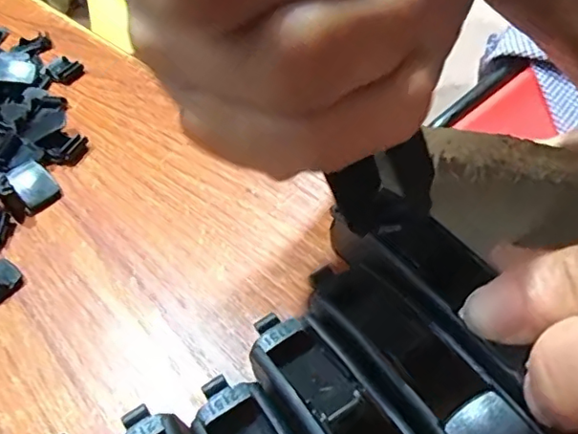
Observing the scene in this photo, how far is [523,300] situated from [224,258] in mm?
80

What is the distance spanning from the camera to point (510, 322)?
10.5cm

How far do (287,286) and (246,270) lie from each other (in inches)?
0.53

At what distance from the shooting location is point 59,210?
18.1 cm

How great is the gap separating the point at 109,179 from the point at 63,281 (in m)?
0.042

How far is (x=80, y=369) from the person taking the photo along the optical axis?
0.138 metres

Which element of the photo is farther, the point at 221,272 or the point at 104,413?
the point at 221,272

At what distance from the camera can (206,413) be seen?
11.8 centimetres

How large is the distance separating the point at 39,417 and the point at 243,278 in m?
0.060

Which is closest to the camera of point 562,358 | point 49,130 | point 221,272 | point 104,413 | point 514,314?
point 562,358

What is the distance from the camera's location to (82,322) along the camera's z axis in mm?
148

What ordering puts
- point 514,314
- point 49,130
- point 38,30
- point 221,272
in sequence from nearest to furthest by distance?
point 514,314
point 221,272
point 49,130
point 38,30

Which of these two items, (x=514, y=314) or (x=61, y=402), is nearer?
(x=514, y=314)

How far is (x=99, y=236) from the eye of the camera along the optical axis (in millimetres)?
170

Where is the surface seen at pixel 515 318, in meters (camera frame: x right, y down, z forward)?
(0.041, 0.019, 0.104)

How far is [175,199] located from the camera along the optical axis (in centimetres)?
17.6

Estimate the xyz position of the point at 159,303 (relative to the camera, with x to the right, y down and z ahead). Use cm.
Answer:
(-3.5, 2.3, 14.8)

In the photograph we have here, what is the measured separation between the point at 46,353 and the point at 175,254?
0.141ft

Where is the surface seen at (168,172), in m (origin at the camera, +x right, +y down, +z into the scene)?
(-0.040, -0.015, 0.185)

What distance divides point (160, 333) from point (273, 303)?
0.098ft

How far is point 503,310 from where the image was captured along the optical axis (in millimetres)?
106

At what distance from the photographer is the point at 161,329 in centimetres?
14.2

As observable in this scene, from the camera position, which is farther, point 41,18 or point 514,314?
point 41,18
